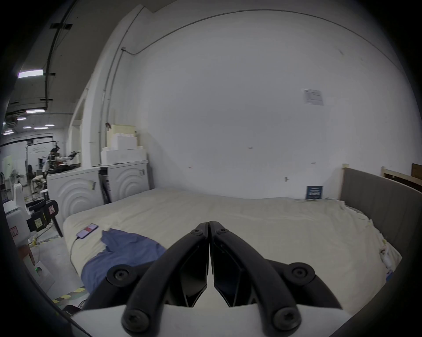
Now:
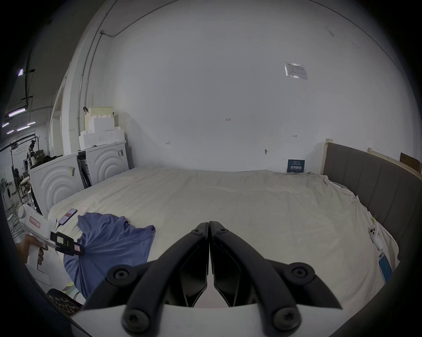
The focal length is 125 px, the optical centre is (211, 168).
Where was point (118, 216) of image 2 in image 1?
[145, 236]
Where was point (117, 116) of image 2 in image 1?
[139, 135]
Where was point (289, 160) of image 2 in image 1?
[308, 187]
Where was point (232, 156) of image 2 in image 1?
[253, 184]
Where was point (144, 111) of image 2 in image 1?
[168, 134]
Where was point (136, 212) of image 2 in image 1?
[163, 237]
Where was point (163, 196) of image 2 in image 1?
[189, 222]
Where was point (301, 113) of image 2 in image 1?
[319, 139]
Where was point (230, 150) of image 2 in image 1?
[252, 177]
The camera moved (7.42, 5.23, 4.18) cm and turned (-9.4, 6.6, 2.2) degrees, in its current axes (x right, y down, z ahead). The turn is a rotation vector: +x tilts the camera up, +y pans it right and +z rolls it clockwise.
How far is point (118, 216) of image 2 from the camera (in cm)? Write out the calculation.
Match in image 1: (145, 236)
Lens distortion: too large to triangulate
Estimated depth ≈ 47.6 cm
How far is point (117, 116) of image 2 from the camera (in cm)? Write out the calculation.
Match in image 1: (139, 135)
Lens distortion: too large to triangulate
Estimated depth ≈ 137.9 cm
